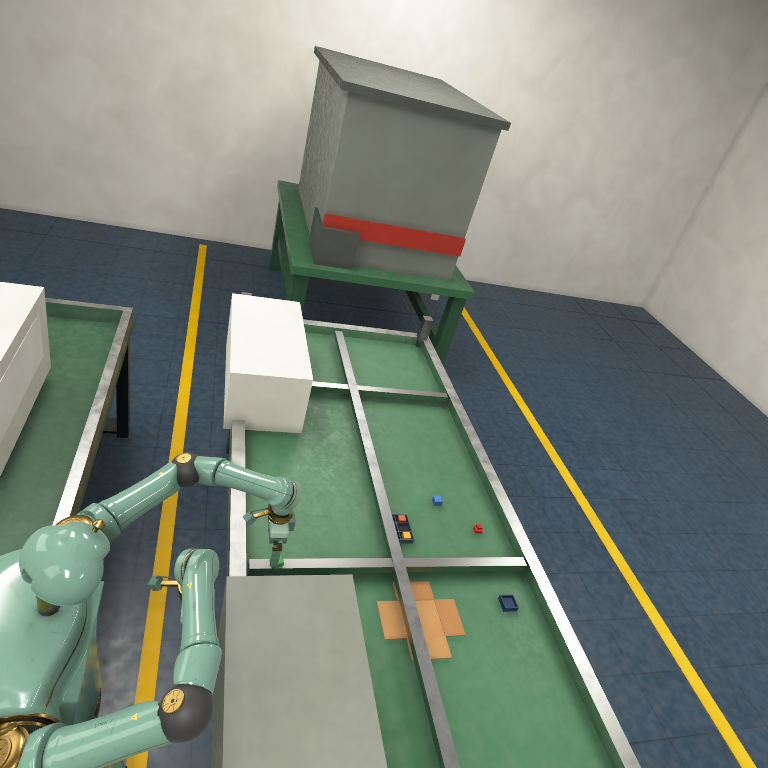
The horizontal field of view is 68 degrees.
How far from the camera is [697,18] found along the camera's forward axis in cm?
551.9

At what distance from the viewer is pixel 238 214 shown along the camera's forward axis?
18.886 feet

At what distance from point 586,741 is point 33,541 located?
154.2cm

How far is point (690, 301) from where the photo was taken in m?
6.751

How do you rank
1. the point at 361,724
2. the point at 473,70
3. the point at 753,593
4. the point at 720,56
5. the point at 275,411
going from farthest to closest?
the point at 720,56 → the point at 473,70 → the point at 753,593 → the point at 275,411 → the point at 361,724

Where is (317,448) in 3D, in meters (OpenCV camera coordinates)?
(-0.276, 0.268, 2.379)

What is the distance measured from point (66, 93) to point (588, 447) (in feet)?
17.150

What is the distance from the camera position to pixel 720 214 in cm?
645.4

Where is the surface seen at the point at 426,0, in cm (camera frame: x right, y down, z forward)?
(37.0, -333.8, 499.1)

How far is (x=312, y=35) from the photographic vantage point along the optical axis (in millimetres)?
4977

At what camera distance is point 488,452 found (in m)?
4.083

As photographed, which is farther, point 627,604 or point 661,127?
point 661,127

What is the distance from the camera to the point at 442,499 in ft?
7.593

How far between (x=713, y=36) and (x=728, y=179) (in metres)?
1.488

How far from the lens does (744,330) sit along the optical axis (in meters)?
6.040

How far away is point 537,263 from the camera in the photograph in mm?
6782

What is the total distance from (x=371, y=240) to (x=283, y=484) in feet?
9.076

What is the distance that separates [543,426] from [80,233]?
4.464 meters

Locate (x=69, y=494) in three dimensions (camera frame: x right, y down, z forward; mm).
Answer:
(-1057, 371, 1927)

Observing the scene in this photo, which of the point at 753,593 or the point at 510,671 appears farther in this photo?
the point at 753,593

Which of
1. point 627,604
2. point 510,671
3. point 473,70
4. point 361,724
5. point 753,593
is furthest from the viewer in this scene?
point 473,70

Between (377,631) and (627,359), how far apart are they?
5.066 metres
